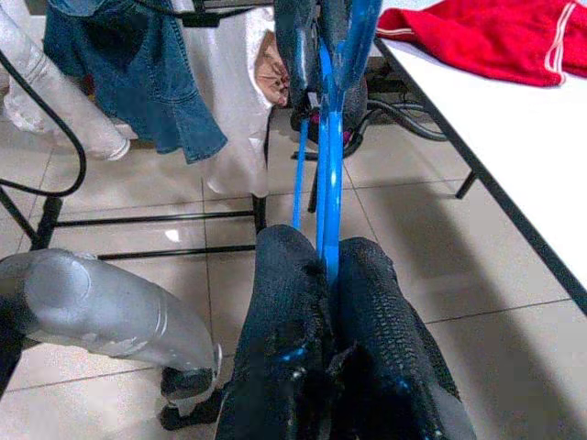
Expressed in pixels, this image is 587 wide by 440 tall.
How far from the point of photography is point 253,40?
600 mm

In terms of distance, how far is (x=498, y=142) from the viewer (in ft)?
1.319

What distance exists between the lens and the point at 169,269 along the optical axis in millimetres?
1020

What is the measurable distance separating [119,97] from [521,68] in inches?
26.14

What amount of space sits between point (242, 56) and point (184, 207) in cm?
65.9

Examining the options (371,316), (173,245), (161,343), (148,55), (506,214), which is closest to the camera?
(371,316)

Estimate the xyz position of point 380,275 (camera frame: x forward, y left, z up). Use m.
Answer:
(0.072, -0.017, -0.012)

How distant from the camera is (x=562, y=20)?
1.609 feet

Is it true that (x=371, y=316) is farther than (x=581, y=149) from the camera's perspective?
No

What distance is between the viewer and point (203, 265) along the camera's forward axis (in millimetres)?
1026

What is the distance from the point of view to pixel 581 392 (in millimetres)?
863

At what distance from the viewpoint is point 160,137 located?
28.83 inches

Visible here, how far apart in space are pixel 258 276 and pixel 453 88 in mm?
488

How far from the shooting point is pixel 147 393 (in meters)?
0.808

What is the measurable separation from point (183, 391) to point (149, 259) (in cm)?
50.4

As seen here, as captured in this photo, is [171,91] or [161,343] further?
[171,91]

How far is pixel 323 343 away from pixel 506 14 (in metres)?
0.620

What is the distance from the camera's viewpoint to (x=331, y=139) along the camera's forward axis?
91mm

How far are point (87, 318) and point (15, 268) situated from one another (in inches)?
3.30

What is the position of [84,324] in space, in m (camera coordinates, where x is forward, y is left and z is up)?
(0.383, 0.214, -0.112)

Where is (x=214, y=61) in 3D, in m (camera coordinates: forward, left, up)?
(0.615, 0.129, 0.257)

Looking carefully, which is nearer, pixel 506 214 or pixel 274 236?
pixel 274 236

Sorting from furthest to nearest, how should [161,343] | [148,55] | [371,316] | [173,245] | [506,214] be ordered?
[173,245], [148,55], [161,343], [506,214], [371,316]
